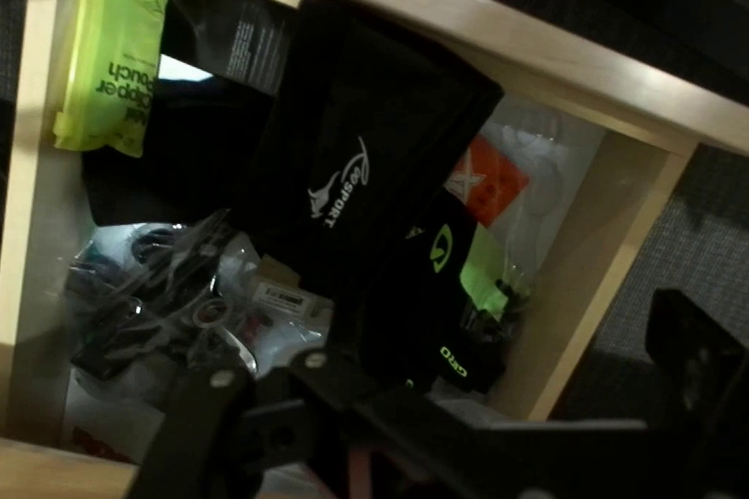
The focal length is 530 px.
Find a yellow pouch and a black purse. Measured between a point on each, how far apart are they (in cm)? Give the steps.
Yellow pouch: at (116, 77), depth ≈ 27.7 cm
Black purse: at (393, 91), depth ≈ 28.4 cm
Gap across the image ≈ 14.5 cm
Depth gap = 28.4 - 27.7 = 0.7 cm
Distance = sqrt(gap across the image^2 + depth gap^2) = sqrt(14.5^2 + 0.7^2) = 14.5 cm
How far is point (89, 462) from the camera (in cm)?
20.5
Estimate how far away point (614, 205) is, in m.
0.321
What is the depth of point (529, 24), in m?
0.234
